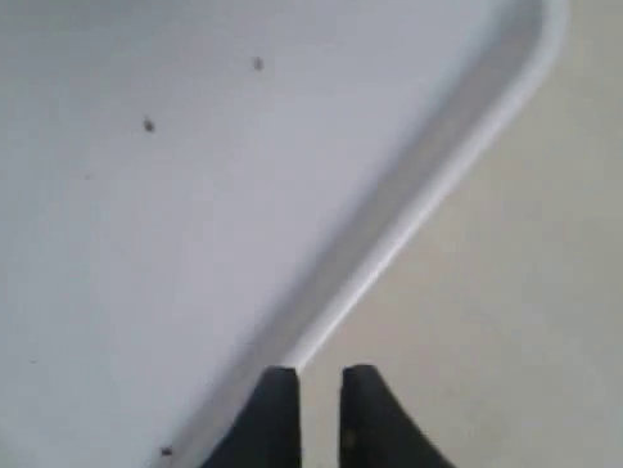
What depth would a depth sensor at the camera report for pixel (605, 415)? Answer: About 0.194 meters
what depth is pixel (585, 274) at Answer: About 0.193 meters
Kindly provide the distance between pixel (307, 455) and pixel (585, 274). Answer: About 0.108 meters
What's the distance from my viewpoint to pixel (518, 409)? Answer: About 0.200 meters
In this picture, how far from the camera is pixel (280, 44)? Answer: About 0.205 meters
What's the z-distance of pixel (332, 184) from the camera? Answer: About 0.205 meters
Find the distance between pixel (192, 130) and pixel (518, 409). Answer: About 0.139 meters
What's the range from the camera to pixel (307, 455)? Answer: About 0.217 meters
